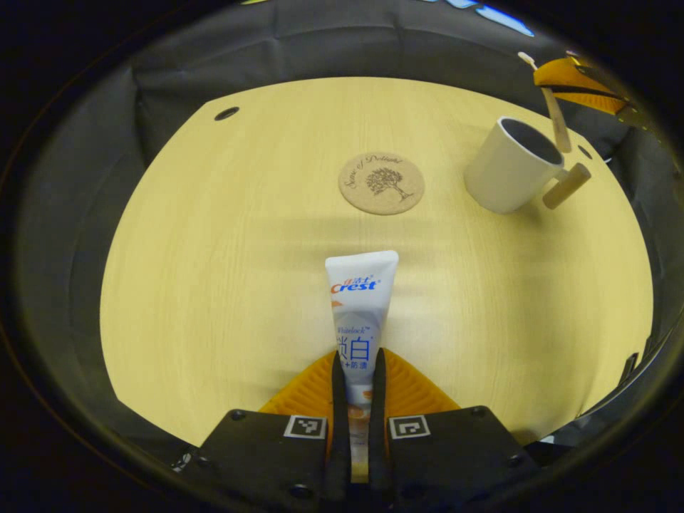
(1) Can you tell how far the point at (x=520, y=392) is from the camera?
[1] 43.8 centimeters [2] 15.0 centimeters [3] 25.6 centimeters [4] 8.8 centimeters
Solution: 2
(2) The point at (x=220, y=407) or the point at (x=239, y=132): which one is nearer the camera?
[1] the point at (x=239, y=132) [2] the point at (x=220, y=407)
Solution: 2
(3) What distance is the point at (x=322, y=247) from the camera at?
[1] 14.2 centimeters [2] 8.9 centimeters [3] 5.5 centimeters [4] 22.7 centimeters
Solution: 4
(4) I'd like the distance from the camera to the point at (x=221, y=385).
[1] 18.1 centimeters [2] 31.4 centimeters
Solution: 1
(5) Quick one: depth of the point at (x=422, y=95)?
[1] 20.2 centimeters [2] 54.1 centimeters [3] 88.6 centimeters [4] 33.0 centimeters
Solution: 4
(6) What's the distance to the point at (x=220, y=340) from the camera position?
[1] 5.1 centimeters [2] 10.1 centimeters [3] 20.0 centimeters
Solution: 3
